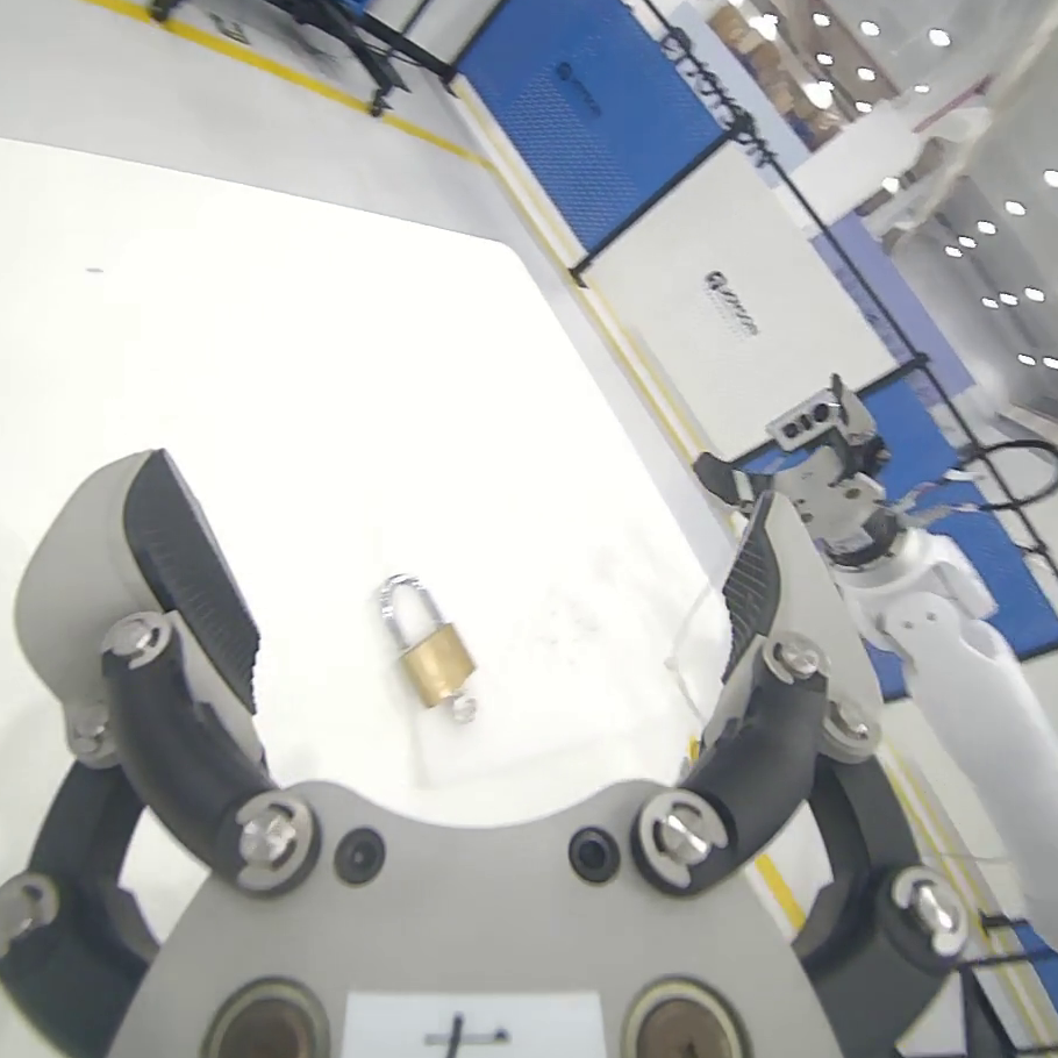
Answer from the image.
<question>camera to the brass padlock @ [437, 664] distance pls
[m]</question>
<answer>0.325 m</answer>
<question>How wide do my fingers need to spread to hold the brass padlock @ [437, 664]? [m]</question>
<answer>0.040 m</answer>
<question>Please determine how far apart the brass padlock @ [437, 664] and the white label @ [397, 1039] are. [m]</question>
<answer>0.287 m</answer>
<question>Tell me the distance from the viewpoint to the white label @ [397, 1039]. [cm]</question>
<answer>4.5 cm</answer>
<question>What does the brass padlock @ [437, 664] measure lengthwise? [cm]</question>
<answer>9.9 cm</answer>
